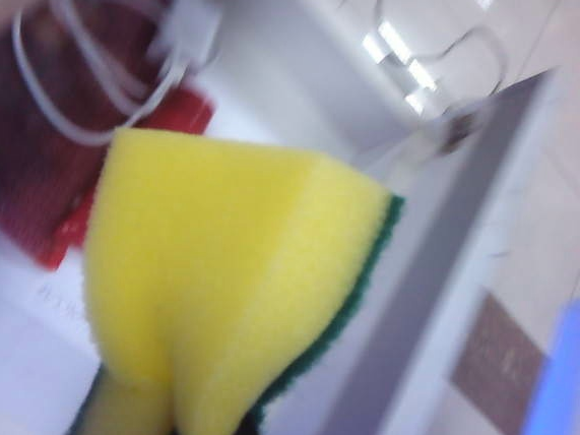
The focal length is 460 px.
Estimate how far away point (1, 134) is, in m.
0.231
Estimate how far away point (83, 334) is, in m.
0.266
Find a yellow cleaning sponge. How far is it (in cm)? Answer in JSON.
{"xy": [229, 249], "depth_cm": 8.9}
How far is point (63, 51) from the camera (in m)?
0.245
